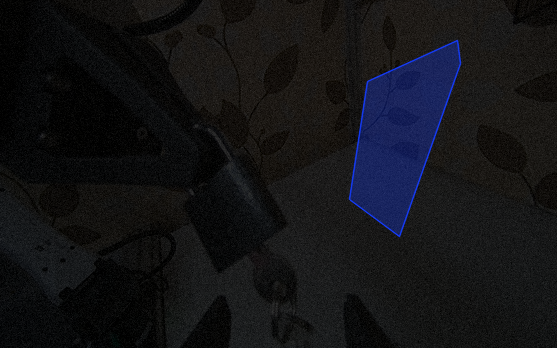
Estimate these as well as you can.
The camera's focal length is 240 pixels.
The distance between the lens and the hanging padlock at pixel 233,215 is eighty-three millimetres.
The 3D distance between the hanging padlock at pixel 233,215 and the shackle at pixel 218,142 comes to twenty-six millimetres.
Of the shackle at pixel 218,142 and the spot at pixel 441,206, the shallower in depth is the shackle at pixel 218,142.
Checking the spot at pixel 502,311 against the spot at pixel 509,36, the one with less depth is the spot at pixel 502,311.
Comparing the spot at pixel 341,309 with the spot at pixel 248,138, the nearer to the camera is the spot at pixel 341,309.
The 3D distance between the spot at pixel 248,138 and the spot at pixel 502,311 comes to six hundred forty-two millimetres.
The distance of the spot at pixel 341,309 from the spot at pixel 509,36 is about five hundred fifty-three millimetres.
